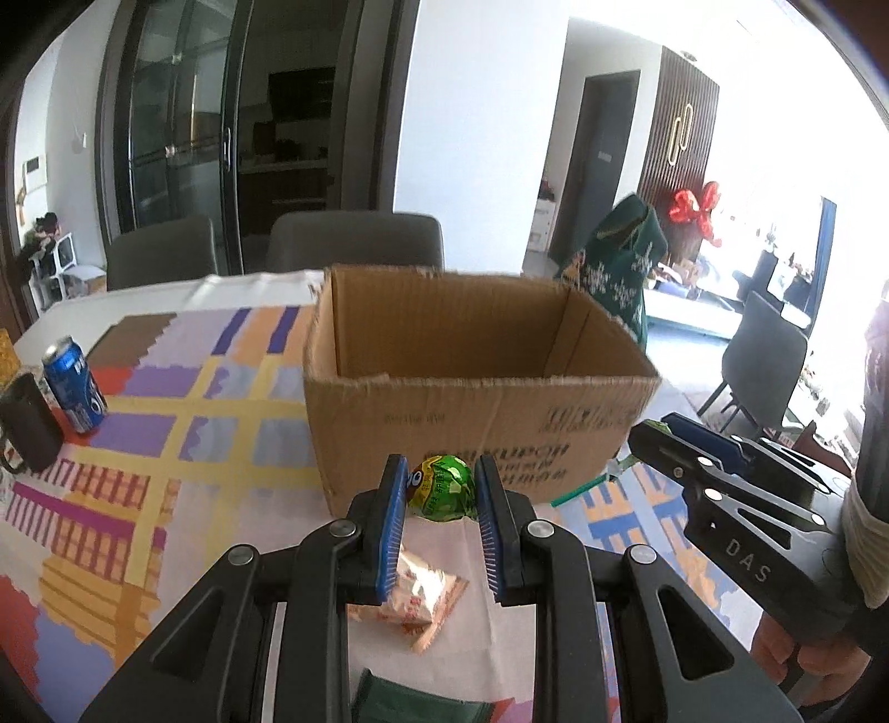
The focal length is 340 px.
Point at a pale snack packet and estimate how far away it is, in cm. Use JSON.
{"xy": [414, 595], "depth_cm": 18.0}
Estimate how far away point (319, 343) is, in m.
0.206
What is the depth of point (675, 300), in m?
2.049
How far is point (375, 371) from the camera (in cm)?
33.7
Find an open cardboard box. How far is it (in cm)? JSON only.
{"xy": [467, 401], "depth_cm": 17.8}
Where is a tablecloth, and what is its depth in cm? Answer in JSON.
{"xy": [167, 445], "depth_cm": 26.9}
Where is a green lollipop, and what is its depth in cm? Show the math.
Pixel: (442, 488)
Edge pixels: (439, 455), (442, 522)
Size in pixels = √((442 − 439)² + (522 − 455)²) = 67 px
True size ≈ 2.4 cm
Distance = focal length × true size / size in pixels = 340 × 2.4 / 67 = 12.2 cm
